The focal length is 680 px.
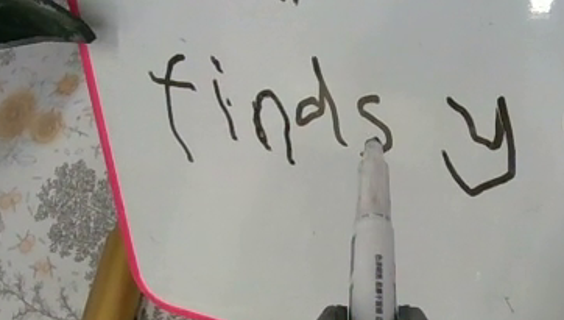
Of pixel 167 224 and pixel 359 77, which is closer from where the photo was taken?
pixel 359 77

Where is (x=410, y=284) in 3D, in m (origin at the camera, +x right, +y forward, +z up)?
(0.064, 0.324, -0.061)

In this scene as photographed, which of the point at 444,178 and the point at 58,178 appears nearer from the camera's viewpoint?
the point at 444,178

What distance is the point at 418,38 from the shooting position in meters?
0.27

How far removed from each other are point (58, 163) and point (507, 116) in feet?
1.30

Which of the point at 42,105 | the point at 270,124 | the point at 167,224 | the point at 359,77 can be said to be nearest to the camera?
the point at 359,77

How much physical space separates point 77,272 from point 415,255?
29.1 centimetres

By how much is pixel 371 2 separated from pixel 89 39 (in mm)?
146

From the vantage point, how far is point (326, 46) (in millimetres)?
296

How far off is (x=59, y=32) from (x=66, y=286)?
0.23m

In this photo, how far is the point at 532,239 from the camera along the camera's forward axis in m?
0.28

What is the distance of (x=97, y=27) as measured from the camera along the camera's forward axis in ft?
1.19

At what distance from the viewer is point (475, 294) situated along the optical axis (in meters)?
0.31

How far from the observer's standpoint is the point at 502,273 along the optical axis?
0.29 metres

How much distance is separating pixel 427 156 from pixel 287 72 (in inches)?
2.92

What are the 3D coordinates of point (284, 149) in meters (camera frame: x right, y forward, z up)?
(0.002, 0.332, 0.005)

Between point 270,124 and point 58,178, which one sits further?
point 58,178

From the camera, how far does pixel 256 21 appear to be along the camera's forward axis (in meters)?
0.31

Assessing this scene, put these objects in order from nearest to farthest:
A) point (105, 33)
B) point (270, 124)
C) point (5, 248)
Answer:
point (270, 124) < point (105, 33) < point (5, 248)

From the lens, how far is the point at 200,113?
35.1cm

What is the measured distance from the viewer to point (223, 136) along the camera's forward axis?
1.147ft

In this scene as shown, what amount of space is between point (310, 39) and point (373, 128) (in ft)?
0.15

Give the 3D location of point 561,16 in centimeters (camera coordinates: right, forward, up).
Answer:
(10.1, 23.8, 5.2)
